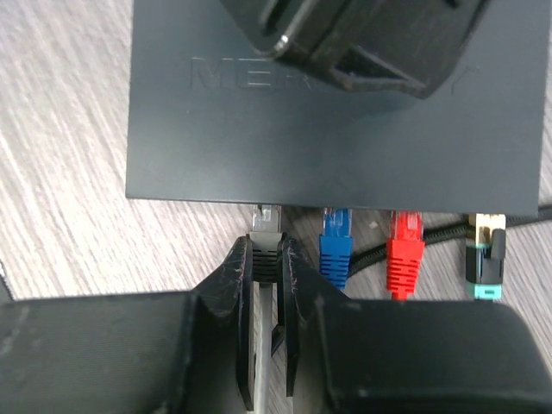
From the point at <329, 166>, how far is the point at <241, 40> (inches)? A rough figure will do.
Roughly 2 inches.
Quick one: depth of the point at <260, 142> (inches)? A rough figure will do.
Around 5 inches.
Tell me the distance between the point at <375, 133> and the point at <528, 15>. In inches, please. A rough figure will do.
3 inches
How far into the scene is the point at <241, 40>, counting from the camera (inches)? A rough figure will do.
Depth: 5 inches.
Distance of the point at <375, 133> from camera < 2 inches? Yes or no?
No.
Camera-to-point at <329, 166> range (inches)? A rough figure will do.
5 inches.
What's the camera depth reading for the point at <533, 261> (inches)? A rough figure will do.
Somewhere near 6 inches.
